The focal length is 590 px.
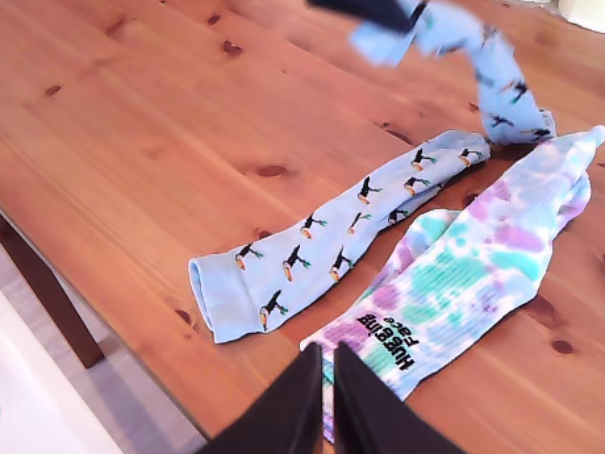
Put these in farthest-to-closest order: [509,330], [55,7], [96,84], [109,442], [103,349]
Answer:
[103,349] > [55,7] > [96,84] > [509,330] > [109,442]

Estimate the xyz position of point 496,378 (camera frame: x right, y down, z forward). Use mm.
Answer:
(134, 105, 408)

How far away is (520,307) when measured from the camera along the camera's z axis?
44.5 centimetres

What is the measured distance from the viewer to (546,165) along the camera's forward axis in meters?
0.48

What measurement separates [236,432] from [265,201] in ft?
1.47

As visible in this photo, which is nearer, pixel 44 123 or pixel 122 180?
pixel 122 180

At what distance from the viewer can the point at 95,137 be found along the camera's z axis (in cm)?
61.0

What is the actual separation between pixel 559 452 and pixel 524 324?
9.5 cm

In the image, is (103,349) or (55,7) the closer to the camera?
(55,7)

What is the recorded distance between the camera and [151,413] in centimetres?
123.0

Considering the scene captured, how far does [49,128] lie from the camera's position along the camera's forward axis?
0.62m

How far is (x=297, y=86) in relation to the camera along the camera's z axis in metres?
0.65

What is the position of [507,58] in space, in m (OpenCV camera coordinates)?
(0.164, -0.135, 0.477)

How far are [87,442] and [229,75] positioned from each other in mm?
427

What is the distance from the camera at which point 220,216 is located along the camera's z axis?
52.7cm

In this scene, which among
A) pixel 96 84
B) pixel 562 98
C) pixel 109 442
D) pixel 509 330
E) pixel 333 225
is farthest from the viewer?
pixel 96 84

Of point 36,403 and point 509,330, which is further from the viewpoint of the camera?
point 509,330

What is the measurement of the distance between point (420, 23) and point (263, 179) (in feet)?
0.66

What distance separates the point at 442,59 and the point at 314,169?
0.740 feet

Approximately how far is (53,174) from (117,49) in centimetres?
21.6

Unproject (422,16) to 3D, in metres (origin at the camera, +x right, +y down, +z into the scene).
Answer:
(0.088, -0.153, 0.434)

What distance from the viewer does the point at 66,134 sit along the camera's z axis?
616mm

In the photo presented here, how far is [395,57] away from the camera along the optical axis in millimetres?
441
